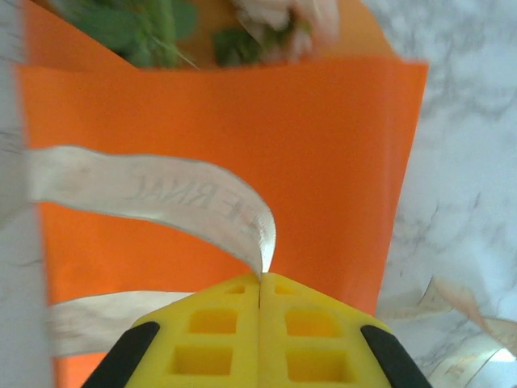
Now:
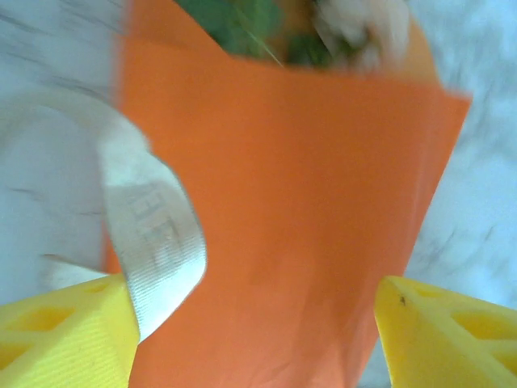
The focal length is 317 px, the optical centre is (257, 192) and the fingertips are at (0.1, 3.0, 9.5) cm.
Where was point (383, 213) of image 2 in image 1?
[348, 202]
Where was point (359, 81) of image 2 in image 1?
[293, 66]
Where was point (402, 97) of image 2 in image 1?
[344, 74]
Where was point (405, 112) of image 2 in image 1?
[352, 89]
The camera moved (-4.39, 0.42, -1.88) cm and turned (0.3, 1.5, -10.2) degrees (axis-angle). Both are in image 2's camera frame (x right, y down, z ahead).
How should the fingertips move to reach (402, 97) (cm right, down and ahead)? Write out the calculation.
Match in image 1: (344, 74)
Lens distortion: small
Corrected for the turn = (344, 74) rotated by (-0.3, -1.5, 10.2) degrees = (354, 93)
Shift in x = 354 - 402 = -48 px
Pixels from centre = 354 - 257 = 97 px
Depth = (focal length × move right - pixels from centre × move ahead) / shift = (317 × (-4.39) - 97 × (-1.88)) / (-48) = (-1391.63 - (-182.36)) / (-48) = -1209.27 / (-48) = 25.2 cm
Right of the camera ≈ 11.7 cm
Down from the camera ≈ -7.6 cm
From the fingertips = (right, down, depth) - fingertips = (11.7, -7.6, 25.2) - (0.1, 3.0, 9.5) = (11.6, -10.6, 15.7) cm
Between the fingers? no
